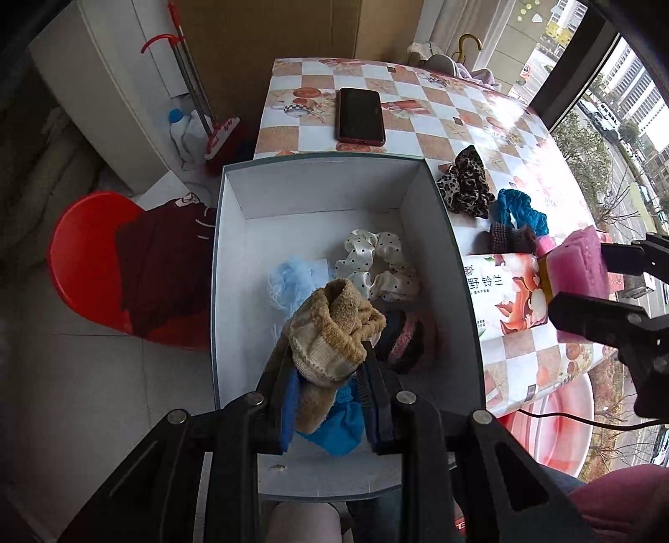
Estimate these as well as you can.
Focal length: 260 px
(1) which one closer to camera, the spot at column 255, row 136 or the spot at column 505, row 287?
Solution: Going with the spot at column 505, row 287.
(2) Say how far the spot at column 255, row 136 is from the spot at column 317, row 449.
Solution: Estimated: 111.6 cm.
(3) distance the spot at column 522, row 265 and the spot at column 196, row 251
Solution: That's roughly 61.3 cm.
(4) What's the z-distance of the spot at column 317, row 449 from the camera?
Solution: The spot at column 317, row 449 sits about 22.7 cm away.
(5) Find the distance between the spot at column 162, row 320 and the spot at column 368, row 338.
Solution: Best guess: 56.3 cm.
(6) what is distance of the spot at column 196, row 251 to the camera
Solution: 53.8 cm.
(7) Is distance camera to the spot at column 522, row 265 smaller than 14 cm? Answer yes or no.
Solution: No.
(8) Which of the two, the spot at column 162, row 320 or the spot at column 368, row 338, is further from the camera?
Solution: It's the spot at column 162, row 320.
